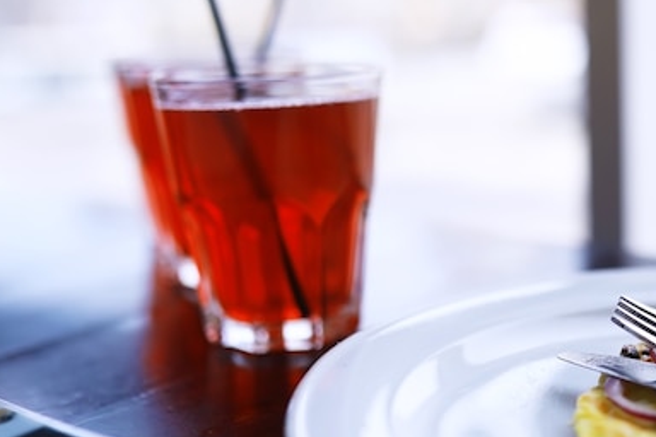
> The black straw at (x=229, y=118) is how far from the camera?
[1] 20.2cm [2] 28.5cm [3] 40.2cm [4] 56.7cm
[4]
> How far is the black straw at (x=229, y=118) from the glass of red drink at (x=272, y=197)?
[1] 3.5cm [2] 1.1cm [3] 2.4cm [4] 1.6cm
[1]
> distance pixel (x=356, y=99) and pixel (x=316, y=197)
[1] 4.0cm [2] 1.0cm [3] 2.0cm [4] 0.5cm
[1]
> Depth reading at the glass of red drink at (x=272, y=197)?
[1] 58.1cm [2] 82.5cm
[1]
